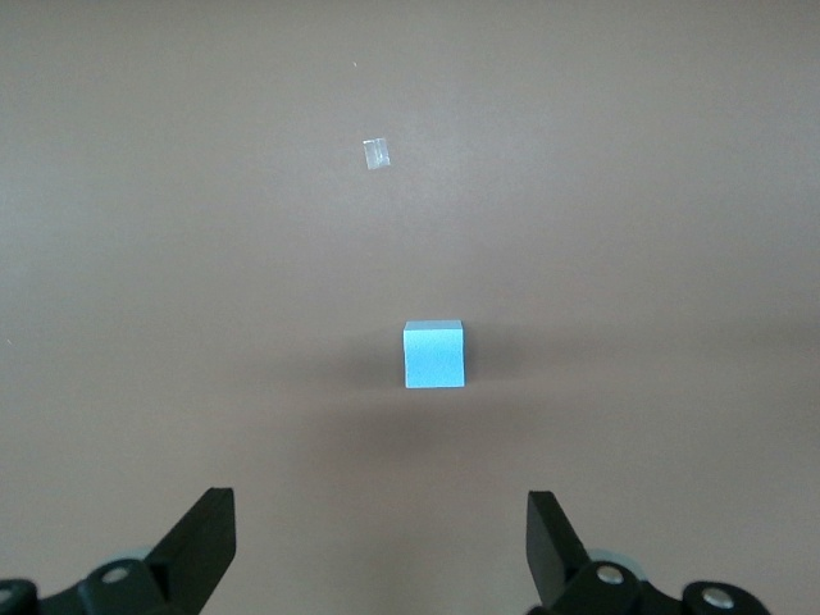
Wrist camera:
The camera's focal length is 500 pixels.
Along the hand's own axes, what displacement gets it to the blue block at pixel (x=433, y=342)?
=> right: 29 mm; up: 3 mm; forward: 338 mm
